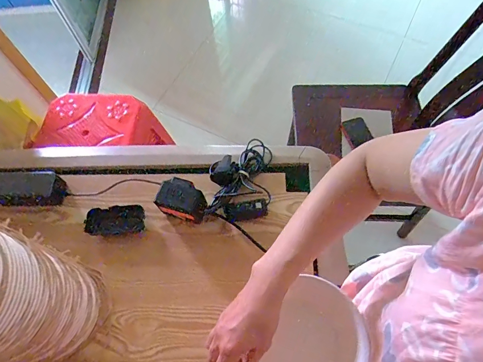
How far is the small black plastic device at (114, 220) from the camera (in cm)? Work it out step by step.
Opposite edges: (83, 221), (144, 219)
Real span ≈ 11.5 cm
Span in the image = √((144 − 83)² + (221 − 219)²) = 61 px
Focal length ≈ 340 px
Depth = focal length × real span ÷ span in the image = 340 × 11.5 ÷ 61 = 64.1 cm
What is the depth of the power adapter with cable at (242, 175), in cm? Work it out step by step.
Opposite edges: (251, 139), (251, 219)
Real span ≈ 15.5 cm
Span in the image = 219 − 139 = 80 px
Depth = focal length × real span ÷ span in the image = 340 × 15.5 ÷ 80 = 65.9 cm
